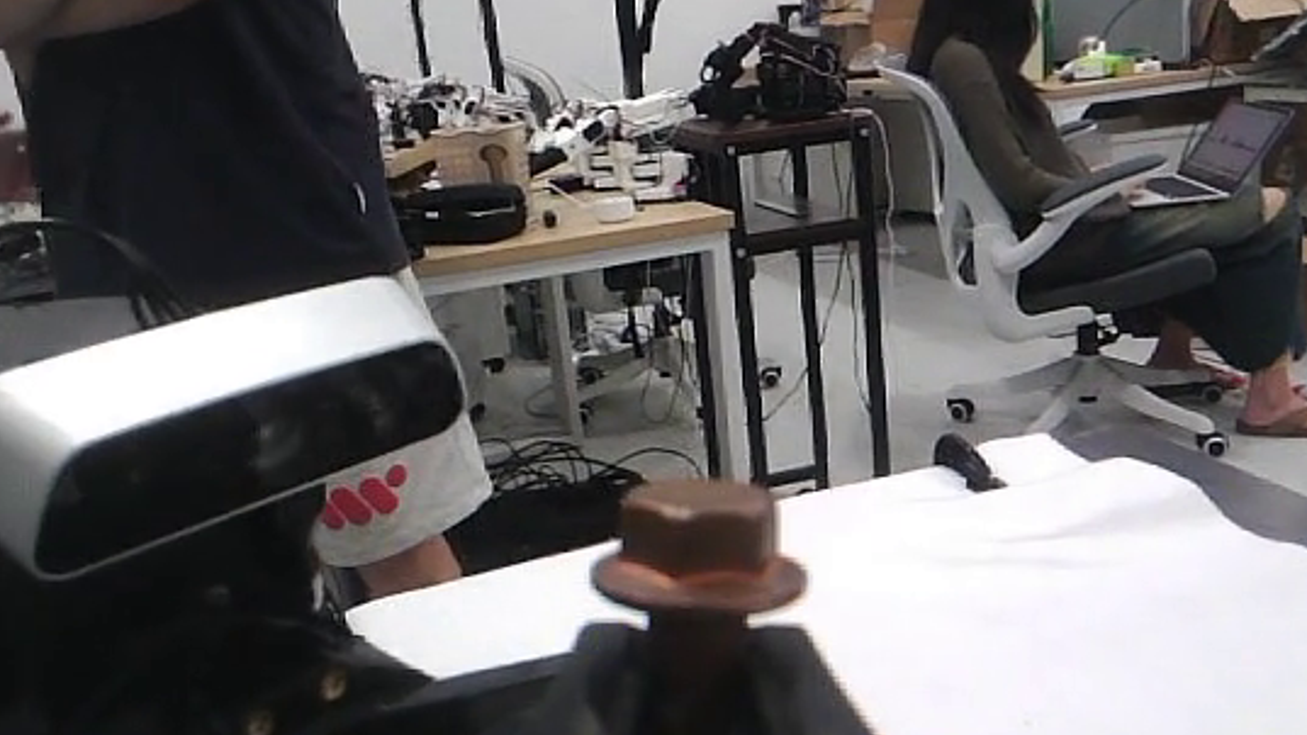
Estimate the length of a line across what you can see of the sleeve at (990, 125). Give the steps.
Actual size ≈ 39.3 cm
Endpoints: (940, 51), (1042, 202)
Size in the image = √((1042 - 940)² + (202 - 51)²) = 182 px
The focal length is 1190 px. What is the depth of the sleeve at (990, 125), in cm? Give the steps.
Distance from the camera = focal length · actual size / size in the image = 1190 · 39.3 / 182 = 257.0 cm
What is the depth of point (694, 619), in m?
0.109
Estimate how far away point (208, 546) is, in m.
0.206
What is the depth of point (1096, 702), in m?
0.533
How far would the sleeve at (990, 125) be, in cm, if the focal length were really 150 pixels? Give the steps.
Distance from the camera = focal length · actual size / size in the image = 150 · 39.3 / 182 = 32.4 cm
